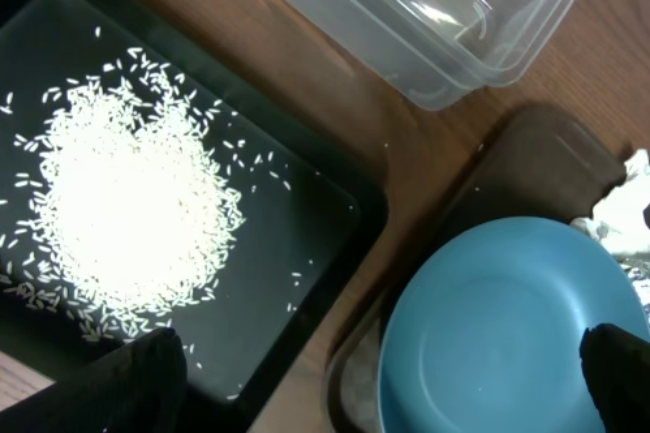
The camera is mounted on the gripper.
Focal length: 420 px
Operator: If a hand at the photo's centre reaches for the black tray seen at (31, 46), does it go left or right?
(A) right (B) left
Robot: B
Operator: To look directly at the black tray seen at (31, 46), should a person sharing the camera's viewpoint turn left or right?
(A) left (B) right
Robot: A
